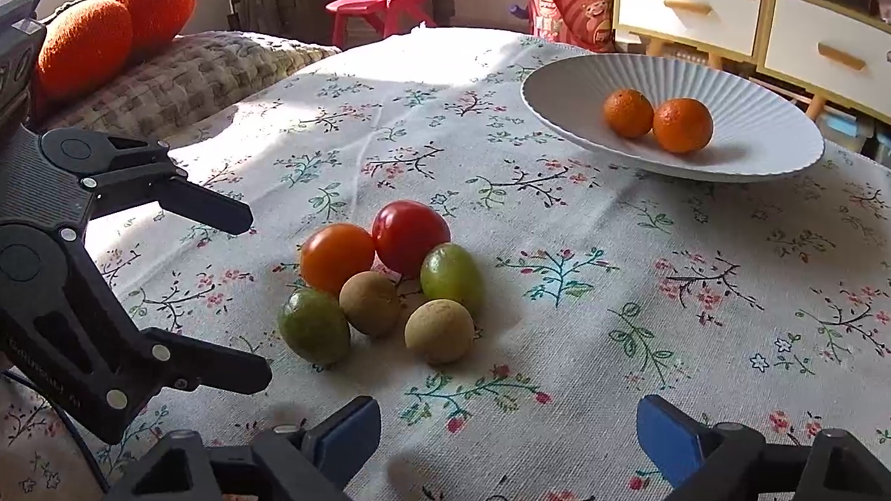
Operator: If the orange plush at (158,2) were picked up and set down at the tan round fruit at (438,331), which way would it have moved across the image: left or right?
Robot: Right.
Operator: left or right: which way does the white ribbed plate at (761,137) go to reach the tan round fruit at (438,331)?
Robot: Left.
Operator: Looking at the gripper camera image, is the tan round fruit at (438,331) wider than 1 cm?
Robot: Yes.
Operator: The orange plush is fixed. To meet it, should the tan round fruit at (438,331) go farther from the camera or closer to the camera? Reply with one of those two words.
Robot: Farther.
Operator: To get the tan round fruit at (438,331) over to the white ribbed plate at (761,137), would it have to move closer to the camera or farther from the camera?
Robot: Farther.
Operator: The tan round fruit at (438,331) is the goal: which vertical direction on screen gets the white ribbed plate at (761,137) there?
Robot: Down.
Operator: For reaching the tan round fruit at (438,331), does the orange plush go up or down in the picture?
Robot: Down.
